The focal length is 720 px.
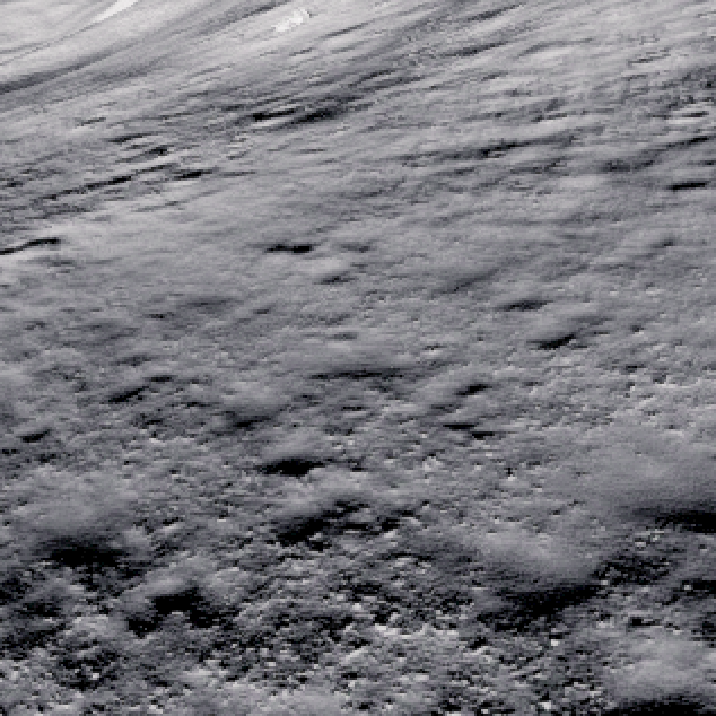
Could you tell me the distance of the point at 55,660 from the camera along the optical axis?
642 centimetres

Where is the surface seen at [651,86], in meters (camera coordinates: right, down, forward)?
(6.13, -5.92, 16.62)

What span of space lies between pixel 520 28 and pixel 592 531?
66.2ft

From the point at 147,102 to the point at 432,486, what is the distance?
90.4 feet

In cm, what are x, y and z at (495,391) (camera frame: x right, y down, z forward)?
(148, 34, 887)

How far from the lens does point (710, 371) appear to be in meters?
8.49

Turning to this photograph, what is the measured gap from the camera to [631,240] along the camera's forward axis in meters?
11.4

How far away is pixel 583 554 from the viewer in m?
6.70

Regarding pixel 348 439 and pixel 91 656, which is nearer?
pixel 91 656

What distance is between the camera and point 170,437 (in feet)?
29.9

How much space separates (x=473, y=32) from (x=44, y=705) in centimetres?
2364

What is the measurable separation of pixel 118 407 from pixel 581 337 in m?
6.11

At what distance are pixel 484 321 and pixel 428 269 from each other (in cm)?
197

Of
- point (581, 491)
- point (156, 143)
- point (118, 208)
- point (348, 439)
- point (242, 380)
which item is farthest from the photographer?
point (156, 143)

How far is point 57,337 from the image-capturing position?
1231 cm

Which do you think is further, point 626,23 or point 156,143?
point 156,143

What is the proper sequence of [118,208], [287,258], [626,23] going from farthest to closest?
[626,23]
[118,208]
[287,258]

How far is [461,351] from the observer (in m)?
9.73

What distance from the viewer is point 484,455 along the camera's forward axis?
7955 millimetres

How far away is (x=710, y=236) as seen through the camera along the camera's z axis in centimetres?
1099

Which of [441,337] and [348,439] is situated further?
[441,337]

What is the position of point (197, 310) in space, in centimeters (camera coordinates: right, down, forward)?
(-283, -84, 1226)

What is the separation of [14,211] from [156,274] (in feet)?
31.3
